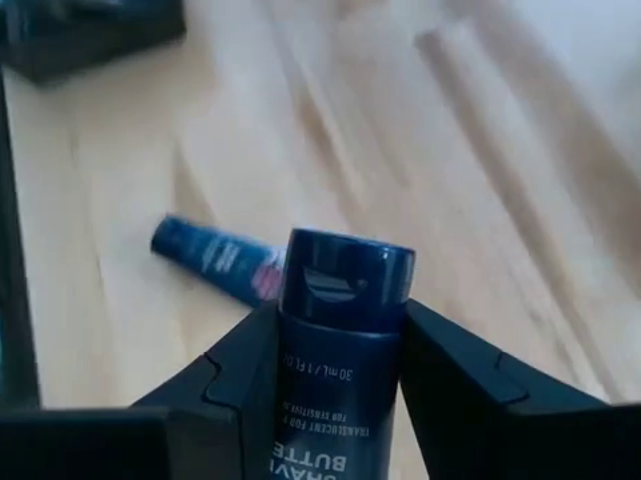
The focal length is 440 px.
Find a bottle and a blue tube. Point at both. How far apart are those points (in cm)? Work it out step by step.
Bottle: pixel (349, 272), depth ≈ 8.6 cm
Blue tube: pixel (235, 262), depth ≈ 26.0 cm
Gap in the image plane ≈ 4.9 cm
Depth gap = 26.0 - 8.6 = 17.4 cm
Straight-line distance = √(gap in the image plane² + depth gap²) = √(4.9² + 17.4²) = 18.1 cm
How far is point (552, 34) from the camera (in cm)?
31.8
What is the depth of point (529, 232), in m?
0.272
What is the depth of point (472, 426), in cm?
6.6
